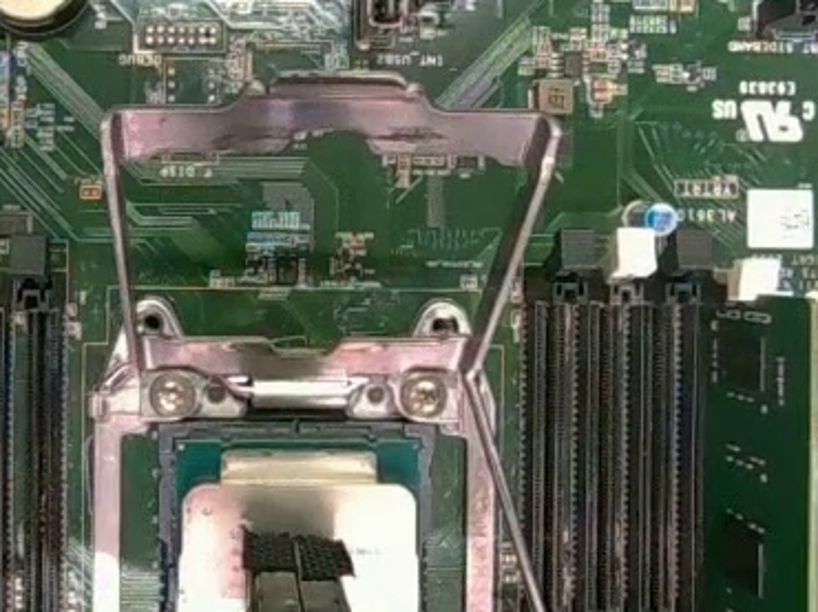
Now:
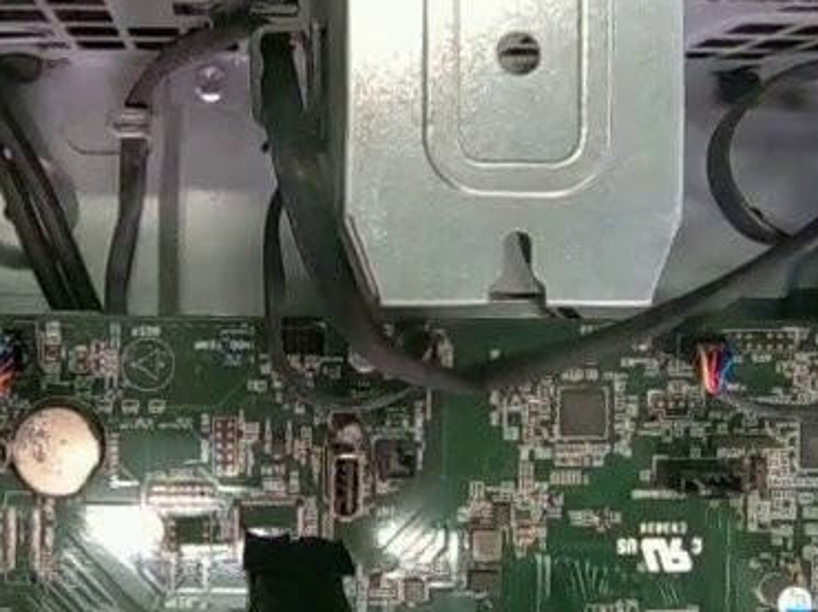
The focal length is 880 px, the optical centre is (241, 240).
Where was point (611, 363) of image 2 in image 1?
out of view
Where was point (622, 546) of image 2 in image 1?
[718, 109]
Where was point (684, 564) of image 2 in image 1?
[793, 133]
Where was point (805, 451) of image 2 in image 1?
out of view
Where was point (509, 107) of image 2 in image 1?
out of view
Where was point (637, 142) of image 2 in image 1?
out of view
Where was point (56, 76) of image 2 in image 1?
out of view
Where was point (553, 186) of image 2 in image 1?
out of view
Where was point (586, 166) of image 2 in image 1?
out of view
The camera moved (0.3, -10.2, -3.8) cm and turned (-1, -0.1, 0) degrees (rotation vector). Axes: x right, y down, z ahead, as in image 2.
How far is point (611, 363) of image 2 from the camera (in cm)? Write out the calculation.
Match in image 1: out of view, so can't triangulate
Estimated depth ~ 20.8 cm
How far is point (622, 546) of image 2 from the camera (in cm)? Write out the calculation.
Match in image 1: (718, 109)
Lens distortion: small
Corrected for the turn = (718, 109) rotated by (1, 0.1, 0) degrees = (721, 93)
Disparity in y = 93 - 546 = -453 px
Pixels from centre = 93 - 240 = -147 px
Depth = (focal length * move down - pixels from centre * move ahead) / disparity = (880 * (-10.2) - (-147) * (-3.8)) / (-453) = (-8976 - 558.6) / (-453) = -9534.6 / (-453) = 21.0 cm
